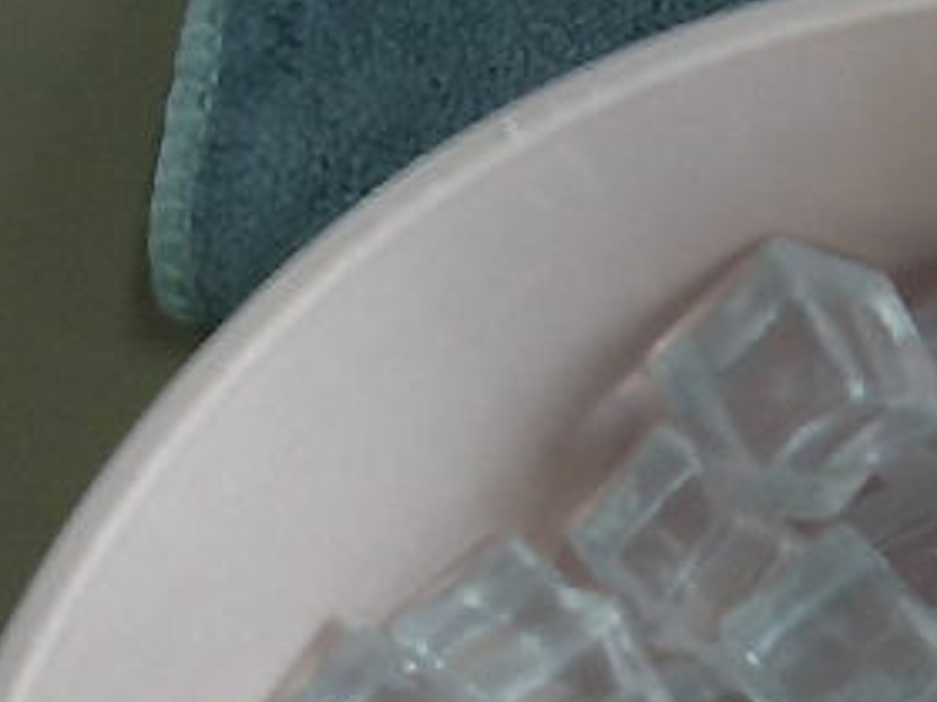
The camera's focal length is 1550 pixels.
In reality, the ice at <800, 377> is 3 centimeters wide.
distance from the pink bowl at <935, 115> to the ice at <800, 377> is roughly 3 centimeters
The z-distance from the camera to the pink bowl at <935, 115> is 15 centimeters.
